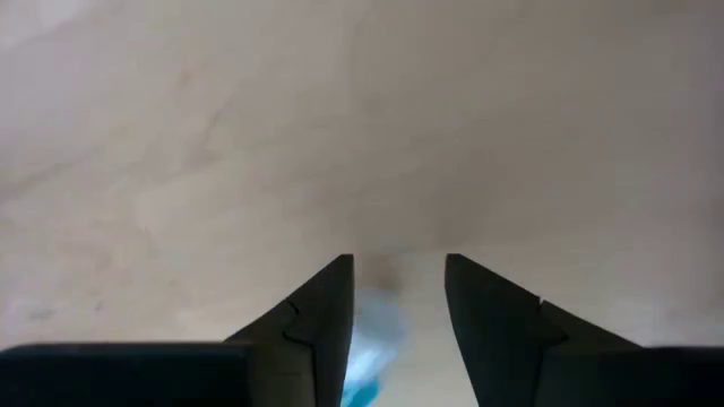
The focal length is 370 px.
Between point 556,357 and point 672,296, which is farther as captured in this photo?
point 672,296

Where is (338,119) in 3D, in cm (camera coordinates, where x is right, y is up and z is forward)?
(-0.7, 2.4, 10.2)

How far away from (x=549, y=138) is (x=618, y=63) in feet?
0.076

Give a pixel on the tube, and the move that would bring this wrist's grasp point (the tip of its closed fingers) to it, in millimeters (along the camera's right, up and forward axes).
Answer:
[368,362], offset (-9, -45, 38)

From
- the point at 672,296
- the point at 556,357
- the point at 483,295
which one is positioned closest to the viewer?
the point at 556,357

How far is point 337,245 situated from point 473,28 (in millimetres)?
75

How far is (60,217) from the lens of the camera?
12.5cm

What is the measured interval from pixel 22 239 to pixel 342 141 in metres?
0.125

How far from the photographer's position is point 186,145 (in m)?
0.109

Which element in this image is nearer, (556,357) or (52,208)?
(556,357)

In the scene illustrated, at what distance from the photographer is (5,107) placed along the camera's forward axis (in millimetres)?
108

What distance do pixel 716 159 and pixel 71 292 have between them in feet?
0.726

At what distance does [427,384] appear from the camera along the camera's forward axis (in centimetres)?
15.2

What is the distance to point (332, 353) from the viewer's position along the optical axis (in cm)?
7.1

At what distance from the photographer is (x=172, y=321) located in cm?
14.5

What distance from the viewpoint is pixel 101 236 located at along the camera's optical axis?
0.128 metres

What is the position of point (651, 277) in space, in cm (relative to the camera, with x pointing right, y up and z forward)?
(9.5, -2.4, 11.9)

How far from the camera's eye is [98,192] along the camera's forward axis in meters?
0.120
